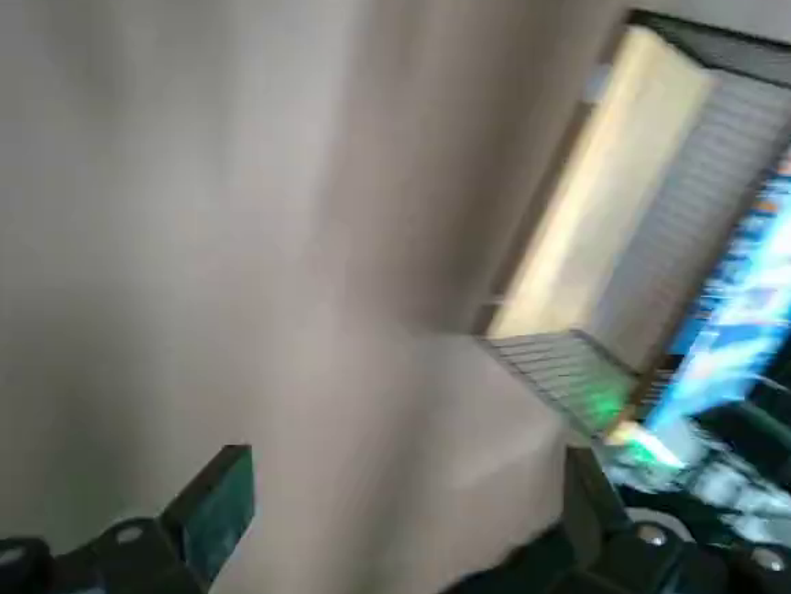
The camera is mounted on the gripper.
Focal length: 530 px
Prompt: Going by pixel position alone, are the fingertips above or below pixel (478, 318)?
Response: below

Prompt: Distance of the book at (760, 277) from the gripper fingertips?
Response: approximately 12.9 inches

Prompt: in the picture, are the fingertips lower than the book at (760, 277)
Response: yes

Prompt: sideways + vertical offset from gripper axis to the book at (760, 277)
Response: right 9.1 inches, up 1.0 inches

